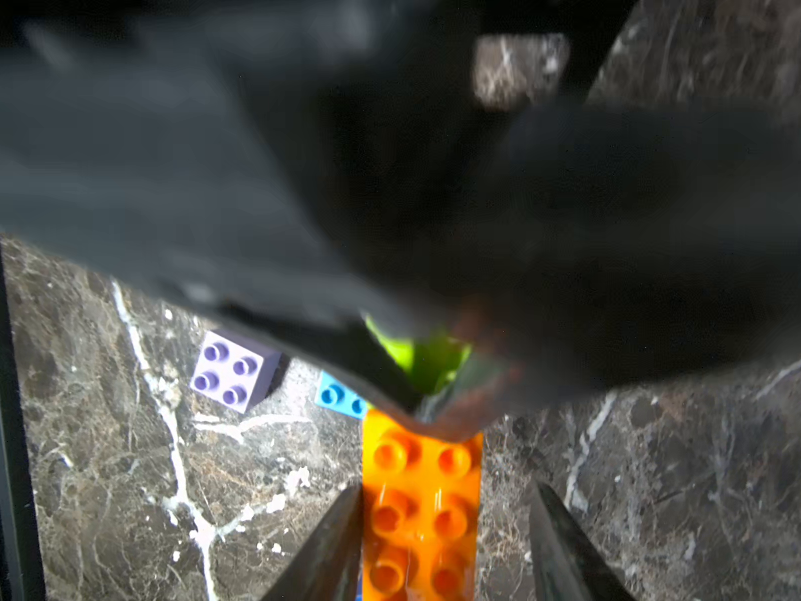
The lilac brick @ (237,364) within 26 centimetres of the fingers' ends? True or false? True.
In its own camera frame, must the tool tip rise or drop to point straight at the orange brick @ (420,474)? up
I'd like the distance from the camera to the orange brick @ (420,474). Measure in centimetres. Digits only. 8.9
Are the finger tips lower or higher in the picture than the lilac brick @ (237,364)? Lower.
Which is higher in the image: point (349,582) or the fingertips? The fingertips.
